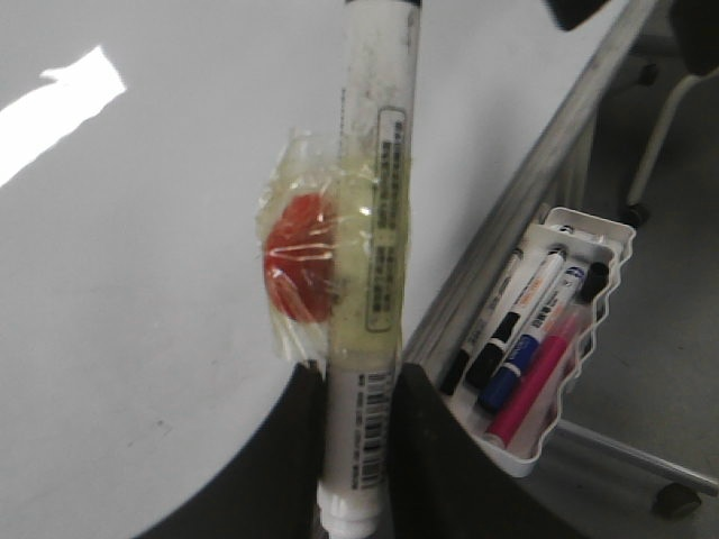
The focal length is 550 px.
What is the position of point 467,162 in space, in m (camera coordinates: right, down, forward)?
(0.056, -0.044, 0.290)

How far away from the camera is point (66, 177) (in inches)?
7.61

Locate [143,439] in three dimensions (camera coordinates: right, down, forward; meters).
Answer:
(-0.069, 0.061, 0.177)

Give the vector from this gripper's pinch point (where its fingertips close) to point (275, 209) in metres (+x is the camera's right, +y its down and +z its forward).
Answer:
(-0.018, -0.041, 0.004)

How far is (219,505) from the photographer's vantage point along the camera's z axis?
6.6 centimetres

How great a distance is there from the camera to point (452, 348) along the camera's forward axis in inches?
9.46

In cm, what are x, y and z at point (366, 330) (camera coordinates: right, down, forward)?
(0.1, 1.7, 11.2)

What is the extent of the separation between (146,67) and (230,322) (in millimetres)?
107

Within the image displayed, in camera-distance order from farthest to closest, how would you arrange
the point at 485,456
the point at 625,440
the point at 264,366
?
1. the point at 625,440
2. the point at 264,366
3. the point at 485,456

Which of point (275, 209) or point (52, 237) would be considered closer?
point (275, 209)

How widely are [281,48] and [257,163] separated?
0.063 metres

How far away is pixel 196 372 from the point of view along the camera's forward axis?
0.628 feet

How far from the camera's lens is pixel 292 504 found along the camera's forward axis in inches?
2.62

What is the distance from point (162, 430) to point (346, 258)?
10.8 centimetres

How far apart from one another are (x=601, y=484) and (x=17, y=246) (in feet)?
3.801

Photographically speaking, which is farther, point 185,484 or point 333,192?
point 185,484

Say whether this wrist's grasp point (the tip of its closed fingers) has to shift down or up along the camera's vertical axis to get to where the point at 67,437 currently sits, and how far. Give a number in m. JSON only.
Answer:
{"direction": "down", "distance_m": 0.024}

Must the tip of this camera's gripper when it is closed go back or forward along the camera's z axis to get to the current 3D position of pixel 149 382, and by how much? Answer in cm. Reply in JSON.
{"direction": "forward", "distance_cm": 6.7}

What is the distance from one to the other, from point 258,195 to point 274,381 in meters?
0.074

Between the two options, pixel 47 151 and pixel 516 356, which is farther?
pixel 516 356

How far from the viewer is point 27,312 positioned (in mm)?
174

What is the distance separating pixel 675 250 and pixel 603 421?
56.1cm

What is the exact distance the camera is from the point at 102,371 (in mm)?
178

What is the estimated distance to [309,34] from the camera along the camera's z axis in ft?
0.878

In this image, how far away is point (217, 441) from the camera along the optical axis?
0.187 metres

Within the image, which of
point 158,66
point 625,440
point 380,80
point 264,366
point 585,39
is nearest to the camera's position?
point 380,80

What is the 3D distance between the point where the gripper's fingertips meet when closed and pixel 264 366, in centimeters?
9.4
